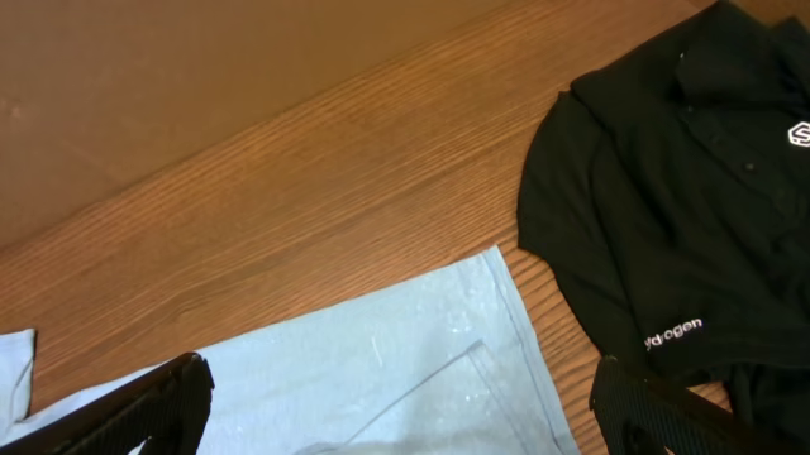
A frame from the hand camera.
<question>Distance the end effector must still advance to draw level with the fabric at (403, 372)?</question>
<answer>7.2 inches.</answer>
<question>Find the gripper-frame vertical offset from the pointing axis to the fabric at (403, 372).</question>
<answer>7.0 inches down.</answer>
